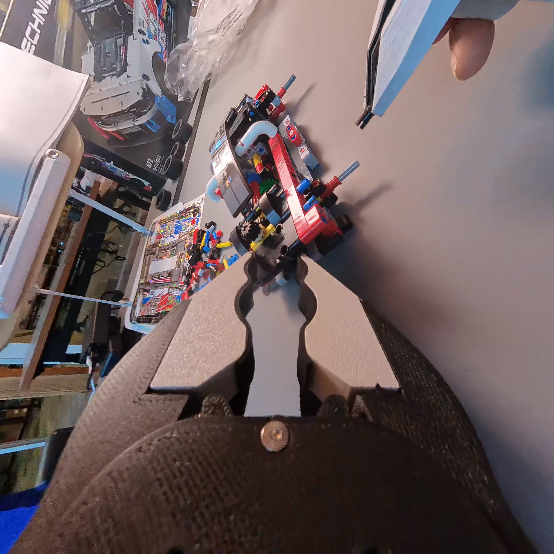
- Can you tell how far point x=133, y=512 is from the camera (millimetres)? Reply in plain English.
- Roughly 40 mm from the viewpoint.
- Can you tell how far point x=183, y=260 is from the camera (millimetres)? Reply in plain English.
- Roughly 339 mm from the viewpoint.
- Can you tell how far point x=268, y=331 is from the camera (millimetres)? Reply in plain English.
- Roughly 193 mm from the viewpoint.
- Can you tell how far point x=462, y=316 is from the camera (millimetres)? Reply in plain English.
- Roughly 110 mm from the viewpoint.
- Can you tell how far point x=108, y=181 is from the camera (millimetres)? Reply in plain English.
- Roughly 1487 mm from the viewpoint.
